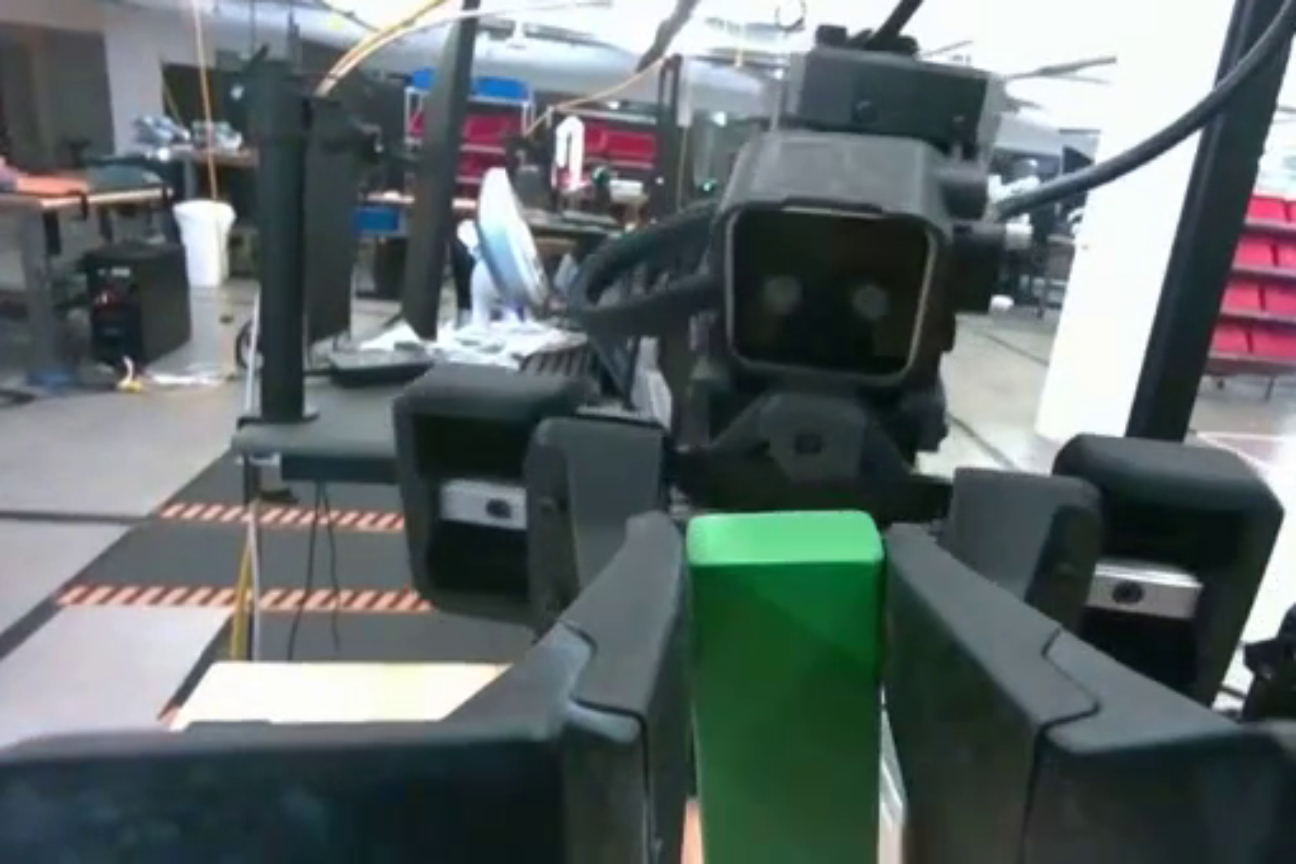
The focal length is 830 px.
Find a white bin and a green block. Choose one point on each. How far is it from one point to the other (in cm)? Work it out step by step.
White bin: at (204, 217), depth ≈ 455.4 cm
Green block: at (786, 567), depth ≈ 9.7 cm
Gap across the image ≈ 307.3 cm
Depth gap = 455.4 - 9.7 = 445.7 cm
Straight-line distance = sqrt(gap across the image^2 + depth gap^2) = sqrt(307.3^2 + 445.7^2) = 541.4 cm
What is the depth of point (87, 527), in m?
2.635
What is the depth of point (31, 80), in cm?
444.3
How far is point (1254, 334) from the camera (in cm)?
432.6
